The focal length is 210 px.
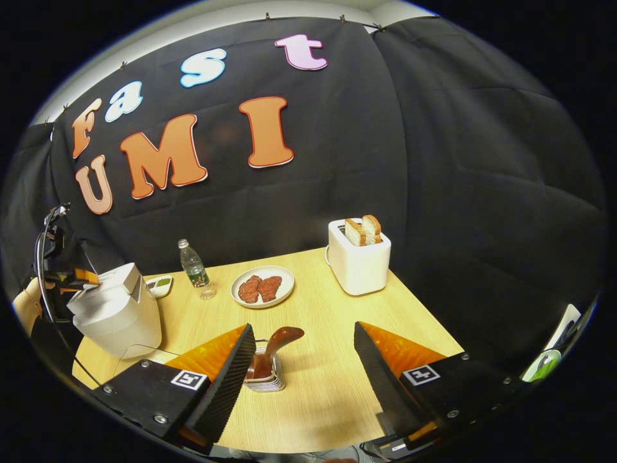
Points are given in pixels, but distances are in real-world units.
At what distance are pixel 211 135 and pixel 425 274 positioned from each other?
1.017 metres

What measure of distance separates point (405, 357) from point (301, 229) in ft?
2.318

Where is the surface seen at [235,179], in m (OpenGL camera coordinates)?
(-0.250, 0.204, -0.658)

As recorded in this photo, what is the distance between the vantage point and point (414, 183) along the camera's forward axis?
2.348 feet

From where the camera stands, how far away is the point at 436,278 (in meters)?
0.696

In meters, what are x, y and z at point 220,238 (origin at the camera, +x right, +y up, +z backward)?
(-0.338, -0.031, -0.736)

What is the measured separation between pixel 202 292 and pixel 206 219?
308mm

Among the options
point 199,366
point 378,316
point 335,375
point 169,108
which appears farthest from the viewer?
point 169,108

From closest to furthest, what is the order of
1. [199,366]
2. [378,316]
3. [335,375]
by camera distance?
[199,366], [335,375], [378,316]

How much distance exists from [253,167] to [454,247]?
2.541ft

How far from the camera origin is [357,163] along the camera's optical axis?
70.6 centimetres

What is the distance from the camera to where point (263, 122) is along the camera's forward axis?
59.2 centimetres

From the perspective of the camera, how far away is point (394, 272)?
0.943 metres

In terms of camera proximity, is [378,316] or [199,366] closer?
[199,366]

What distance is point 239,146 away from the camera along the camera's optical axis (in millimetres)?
612

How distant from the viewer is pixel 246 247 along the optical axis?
30.32 inches

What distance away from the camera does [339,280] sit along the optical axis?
528mm

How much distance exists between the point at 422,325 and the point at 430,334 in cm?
3.4

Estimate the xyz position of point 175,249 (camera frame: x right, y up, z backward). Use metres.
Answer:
(-0.540, -0.082, -0.710)

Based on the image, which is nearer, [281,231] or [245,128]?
[245,128]

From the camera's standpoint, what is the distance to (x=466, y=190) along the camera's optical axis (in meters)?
0.502

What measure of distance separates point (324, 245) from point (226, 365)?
2.469 ft

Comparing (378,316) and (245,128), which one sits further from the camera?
(245,128)
